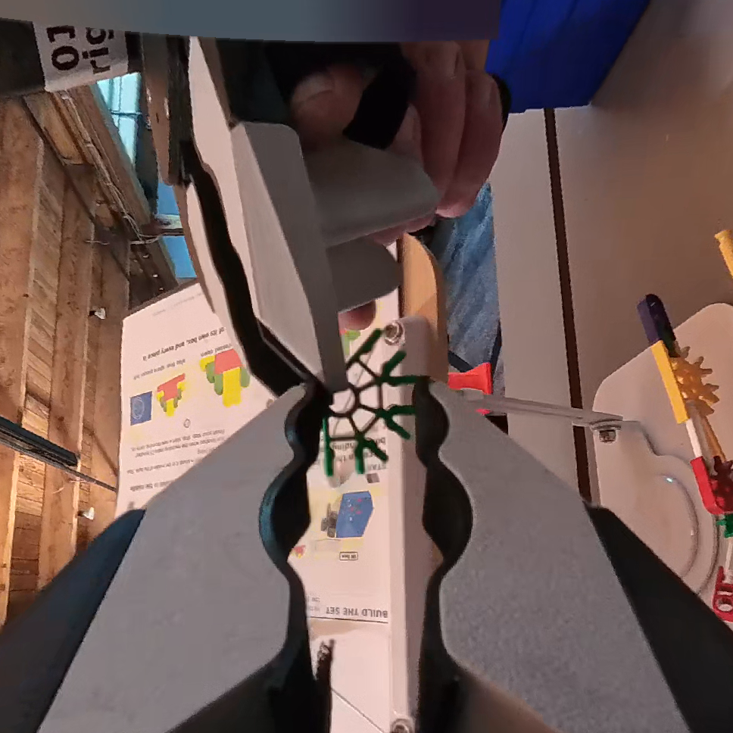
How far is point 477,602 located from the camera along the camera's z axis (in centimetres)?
7.4

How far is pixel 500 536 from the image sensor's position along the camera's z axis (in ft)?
0.281

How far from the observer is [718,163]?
13.67 inches

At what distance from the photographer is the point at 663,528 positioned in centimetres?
34.7

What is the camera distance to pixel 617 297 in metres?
0.443

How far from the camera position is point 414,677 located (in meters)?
0.259

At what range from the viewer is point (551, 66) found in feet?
1.521

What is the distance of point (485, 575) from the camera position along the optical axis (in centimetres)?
7.9

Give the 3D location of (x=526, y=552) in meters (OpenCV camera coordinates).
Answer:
(0.023, 0.027, 0.083)

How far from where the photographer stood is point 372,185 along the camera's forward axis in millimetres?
169
